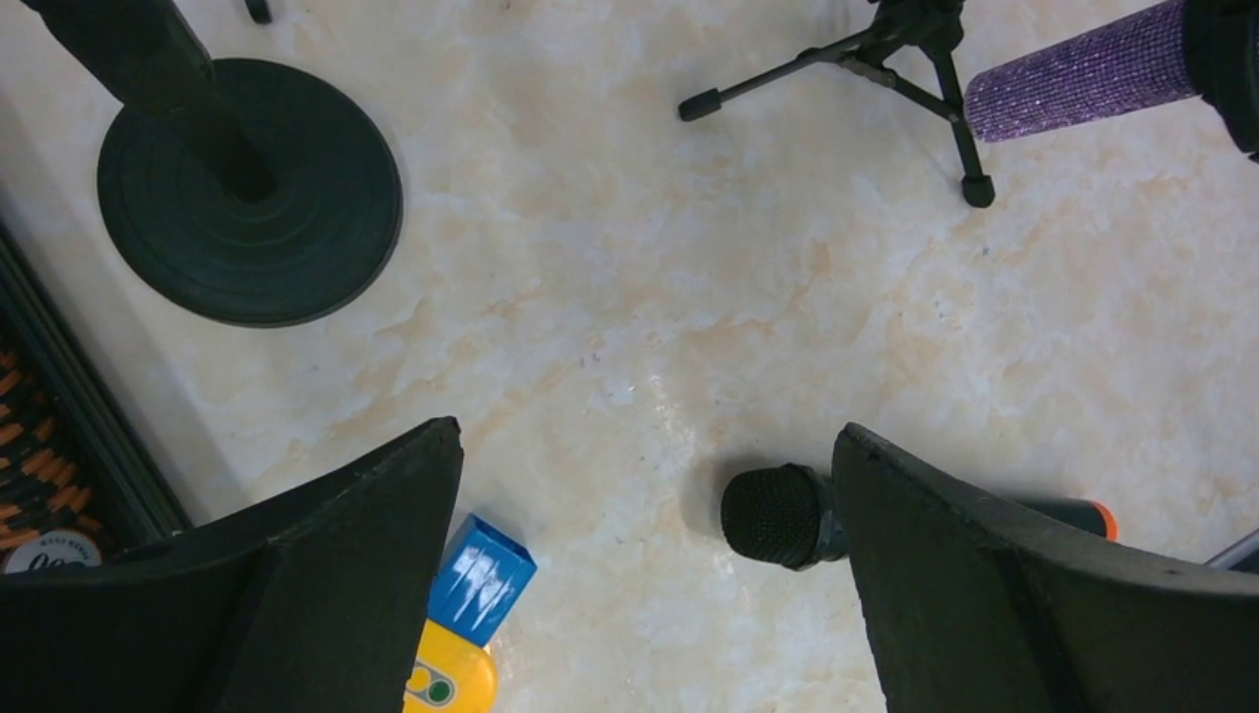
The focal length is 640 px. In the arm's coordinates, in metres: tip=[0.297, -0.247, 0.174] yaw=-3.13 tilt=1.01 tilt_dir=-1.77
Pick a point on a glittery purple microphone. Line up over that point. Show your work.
Glittery purple microphone: pixel (1086, 76)
Going straight down, the gripper lands at: (534, 434)
Error right in the image: about 0.207 m
Error up in the image: about 0.148 m
Image right, in the arm's axes = (cos(yaw), sin(yaw)) = (cos(-3.13), sin(-3.13)) = (-1.000, -0.012)
Image up, in the arm's axes = (-sin(yaw), cos(yaw)) = (0.012, -1.000)
Move = error right * image right + error up * image up = 0.207 * (-1.000, -0.012) + 0.148 * (0.012, -1.000) = (-0.205, -0.150) m
Goal = tip + move = (0.297, -0.247) + (-0.205, -0.150) = (0.092, -0.397) m
Length of the move = sqrt((-0.205)^2 + (-0.150)^2) = 0.254 m
Already lined up (within 0.02 m)? 0.254 >= 0.02, so no
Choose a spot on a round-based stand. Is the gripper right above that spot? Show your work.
Round-based stand: pixel (244, 186)
Going straight down, the gripper lands at: (534, 434)
Error right in the image: about -0.116 m
Error up in the image: about 0.092 m
Image right, in the arm's axes = (cos(yaw), sin(yaw)) = (cos(-3.13), sin(-3.13)) = (-1.000, -0.012)
Image up, in the arm's axes = (-sin(yaw), cos(yaw)) = (0.012, -1.000)
Move = error right * image right + error up * image up = -0.116 * (-1.000, -0.012) + 0.092 * (0.012, -1.000) = (0.117, -0.091) m
Goal = tip + move = (0.297, -0.247) + (0.117, -0.091) = (0.414, -0.338) m
Length of the move = sqrt(0.117^2 + (-0.091)^2) = 0.148 m
Lined up (within 0.02 m)? 0.148 >= 0.02, so no
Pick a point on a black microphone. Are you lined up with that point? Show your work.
Black microphone: pixel (771, 516)
Going straight down, the gripper lands at: (534, 434)
Error right in the image: about 0.101 m
Error up in the image: about -0.036 m
Image right, in the arm's axes = (cos(yaw), sin(yaw)) = (cos(-3.13), sin(-3.13)) = (-1.000, -0.012)
Image up, in the arm's axes = (-sin(yaw), cos(yaw)) = (0.012, -1.000)
Move = error right * image right + error up * image up = 0.101 * (-1.000, -0.012) + (-0.036) * (0.012, -1.000) = (-0.101, 0.035) m
Goal = tip + move = (0.297, -0.247) + (-0.101, 0.035) = (0.196, -0.212) m
Length of the move = sqrt((-0.101)^2 + 0.035^2) = 0.107 m
Lined up (within 0.02 m)? 0.107 >= 0.02, so no
